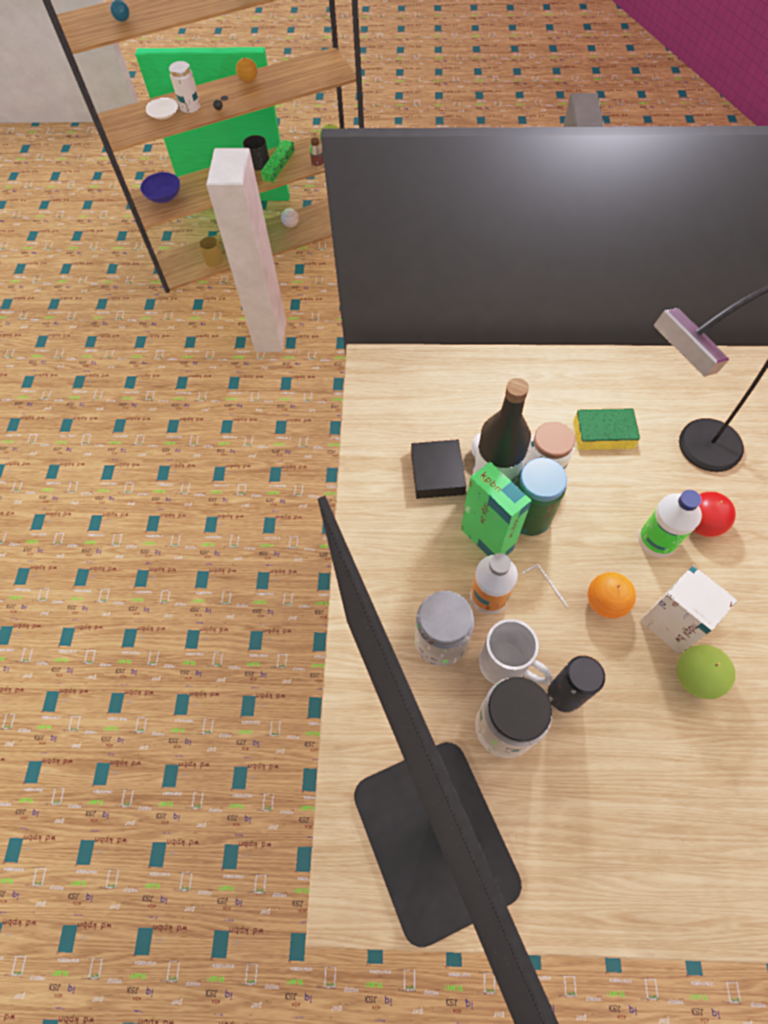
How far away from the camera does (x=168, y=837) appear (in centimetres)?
174.3

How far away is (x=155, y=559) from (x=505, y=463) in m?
1.443

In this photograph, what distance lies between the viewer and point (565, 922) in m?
0.875

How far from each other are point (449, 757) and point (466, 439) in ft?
1.820

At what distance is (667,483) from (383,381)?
1.805 ft

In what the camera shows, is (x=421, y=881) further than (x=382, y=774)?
No

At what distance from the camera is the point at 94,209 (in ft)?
9.385

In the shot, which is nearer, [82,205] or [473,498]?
[473,498]

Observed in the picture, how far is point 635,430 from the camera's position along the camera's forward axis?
117.9 cm

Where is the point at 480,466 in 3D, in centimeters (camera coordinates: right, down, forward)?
(15.2, -7.2, 105.0)

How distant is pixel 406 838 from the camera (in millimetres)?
915

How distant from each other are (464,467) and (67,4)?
112.68 inches

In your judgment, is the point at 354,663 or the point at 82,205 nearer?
the point at 354,663

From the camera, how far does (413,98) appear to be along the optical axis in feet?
10.381

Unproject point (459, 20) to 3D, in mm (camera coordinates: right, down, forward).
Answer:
(392, -2551, 3457)

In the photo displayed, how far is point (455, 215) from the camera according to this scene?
3.605 feet

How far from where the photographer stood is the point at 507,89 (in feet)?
10.429
